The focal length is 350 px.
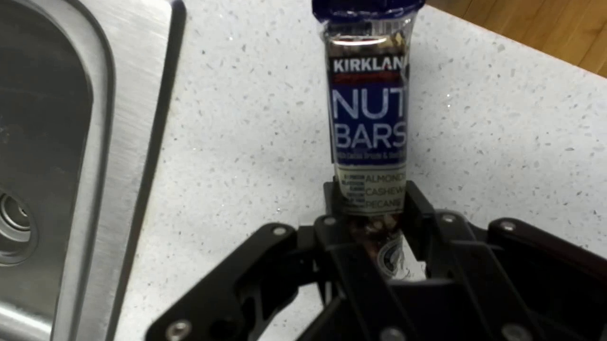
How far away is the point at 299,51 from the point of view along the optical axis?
0.195 metres

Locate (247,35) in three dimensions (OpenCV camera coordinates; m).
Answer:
(-0.034, -0.074, 0.195)

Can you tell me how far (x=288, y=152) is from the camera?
0.215 m

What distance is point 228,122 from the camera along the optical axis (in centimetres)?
21.3

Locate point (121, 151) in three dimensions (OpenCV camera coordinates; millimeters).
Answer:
(-119, -10, 223)

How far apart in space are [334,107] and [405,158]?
0.038 meters

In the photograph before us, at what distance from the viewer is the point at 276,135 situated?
0.212m

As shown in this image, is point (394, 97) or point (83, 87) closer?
point (394, 97)

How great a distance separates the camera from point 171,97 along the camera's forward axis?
8.33 inches

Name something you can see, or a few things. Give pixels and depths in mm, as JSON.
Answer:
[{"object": "slim navy-and-black rectangular packet", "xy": [370, 119], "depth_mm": 138}, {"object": "speckled off-white countertop", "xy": [246, 142], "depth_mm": 216}]

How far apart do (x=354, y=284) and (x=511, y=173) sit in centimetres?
16.2

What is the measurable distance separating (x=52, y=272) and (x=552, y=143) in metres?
0.420

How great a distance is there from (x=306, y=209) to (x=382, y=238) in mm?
78

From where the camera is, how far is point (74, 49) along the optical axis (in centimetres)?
21.2

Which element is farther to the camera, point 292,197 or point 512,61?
point 292,197

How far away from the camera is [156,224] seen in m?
0.241

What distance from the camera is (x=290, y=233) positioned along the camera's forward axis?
120 millimetres

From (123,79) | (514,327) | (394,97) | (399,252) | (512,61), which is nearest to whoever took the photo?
(514,327)
